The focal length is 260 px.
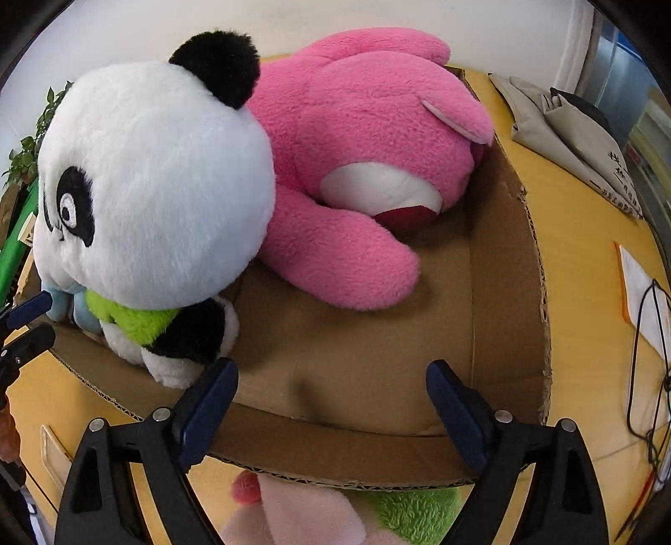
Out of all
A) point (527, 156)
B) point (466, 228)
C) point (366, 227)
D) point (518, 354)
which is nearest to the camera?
point (518, 354)

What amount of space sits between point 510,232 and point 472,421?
4.32 inches

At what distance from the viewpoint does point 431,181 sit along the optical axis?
0.145 meters

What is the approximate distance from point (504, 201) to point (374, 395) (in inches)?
5.76

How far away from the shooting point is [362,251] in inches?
5.32

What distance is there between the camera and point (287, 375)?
0.153m

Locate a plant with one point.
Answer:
(28, 151)

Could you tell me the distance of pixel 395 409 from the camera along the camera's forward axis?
0.141 metres

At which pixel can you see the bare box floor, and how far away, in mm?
(360, 344), 160 mm

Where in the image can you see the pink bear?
[369,138]

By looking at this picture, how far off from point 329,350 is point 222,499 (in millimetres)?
137

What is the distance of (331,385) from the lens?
15.0 cm

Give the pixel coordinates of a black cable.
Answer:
(647, 365)

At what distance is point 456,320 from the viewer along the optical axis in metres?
0.163

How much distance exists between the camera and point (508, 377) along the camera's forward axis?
0.105 meters

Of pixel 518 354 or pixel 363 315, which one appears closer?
pixel 518 354

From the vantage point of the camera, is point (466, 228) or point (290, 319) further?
point (466, 228)

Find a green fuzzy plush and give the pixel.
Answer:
(415, 513)

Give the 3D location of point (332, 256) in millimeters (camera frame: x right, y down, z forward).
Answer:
(-1, -8, 138)

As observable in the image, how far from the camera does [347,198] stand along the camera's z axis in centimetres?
15.1

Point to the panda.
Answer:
(154,184)

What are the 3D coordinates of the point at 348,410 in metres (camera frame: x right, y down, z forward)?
(0.008, 0.084, 0.142)
